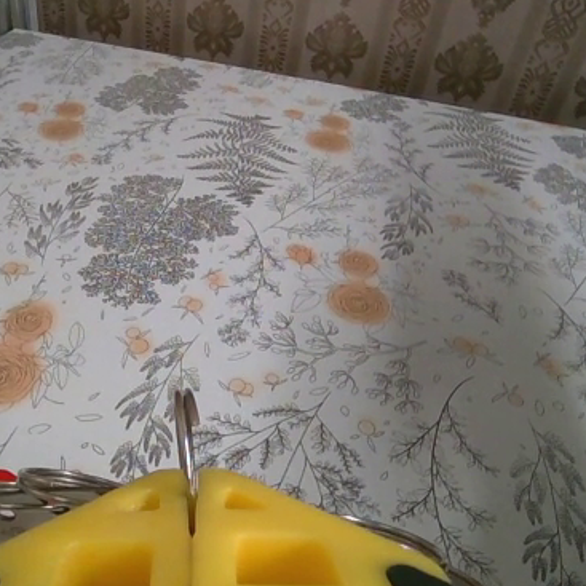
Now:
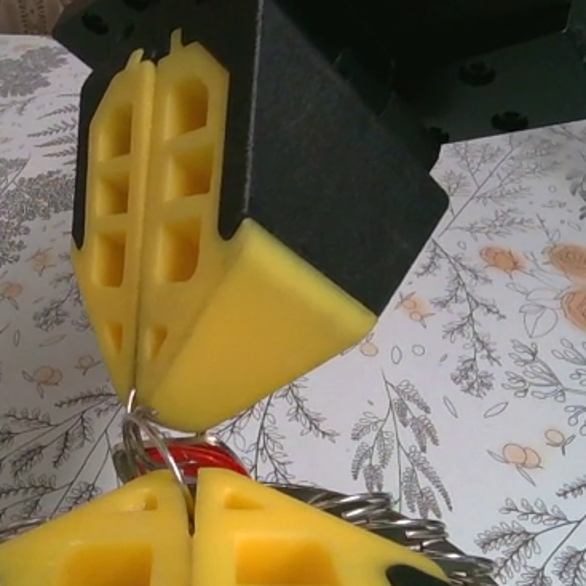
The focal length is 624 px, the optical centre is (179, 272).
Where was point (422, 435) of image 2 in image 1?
[570, 480]
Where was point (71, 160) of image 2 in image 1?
[223, 186]
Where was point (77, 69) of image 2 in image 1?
[210, 94]
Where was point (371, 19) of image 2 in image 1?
out of view
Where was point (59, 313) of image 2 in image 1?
[241, 332]
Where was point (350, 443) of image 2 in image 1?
[510, 479]
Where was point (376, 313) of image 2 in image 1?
moved
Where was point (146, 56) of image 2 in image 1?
moved
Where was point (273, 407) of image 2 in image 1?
[440, 440]
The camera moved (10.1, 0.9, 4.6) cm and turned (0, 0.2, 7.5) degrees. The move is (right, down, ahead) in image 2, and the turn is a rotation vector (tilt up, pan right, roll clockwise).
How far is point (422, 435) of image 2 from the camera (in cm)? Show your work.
Same point in image 1: (570, 480)
Lens distortion: small
With the camera's turn undone = (570, 480) rotated by (0, -0.2, -7.5) degrees = (591, 427)
Parallax in x = 591 - 422 = 169 px
Pixels from centre = 591 - 179 = 412 px
Depth = (focal length * move right - pixels from centre * move ahead) / parallax = (624 * 10.1 - 412 * 4.6) / 169 = (6302.4 - 1895.2) / 169 = 4407.2 / 169 = 26.1 cm
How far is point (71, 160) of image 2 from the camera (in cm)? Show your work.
Same point in image 1: (223, 186)
Lens distortion: small
With the camera's turn undone = (223, 186) rotated by (0, -0.2, -7.5) degrees = (209, 181)
Parallax in x = 209 - 71 = 138 px
Pixels from centre = 209 - 179 = 30 px
Depth = (focal length * move right - pixels from centre * move ahead) / parallax = (624 * 10.1 - 30 * 4.6) / 138 = (6302.4 - 138) / 138 = 6164.4 / 138 = 44.7 cm
